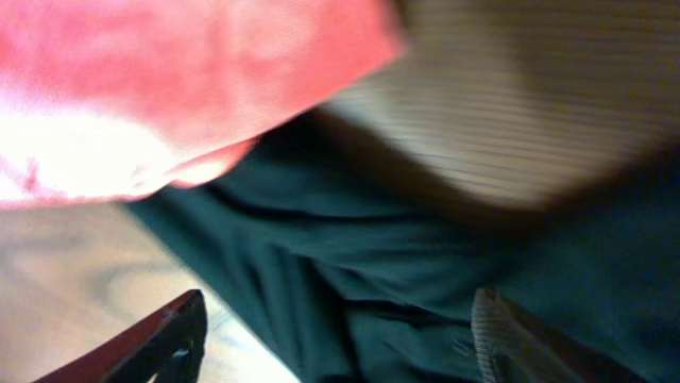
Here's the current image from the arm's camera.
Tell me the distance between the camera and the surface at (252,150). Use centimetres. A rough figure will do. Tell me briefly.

The scene depth at the surface at (252,150) is 19 centimetres.

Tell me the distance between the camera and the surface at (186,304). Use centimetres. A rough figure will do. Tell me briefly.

The scene depth at the surface at (186,304) is 8 centimetres.

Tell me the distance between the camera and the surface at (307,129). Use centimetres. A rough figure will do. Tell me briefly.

The scene depth at the surface at (307,129) is 18 centimetres.

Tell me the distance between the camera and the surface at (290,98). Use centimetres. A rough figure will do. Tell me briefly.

The scene depth at the surface at (290,98) is 17 centimetres.

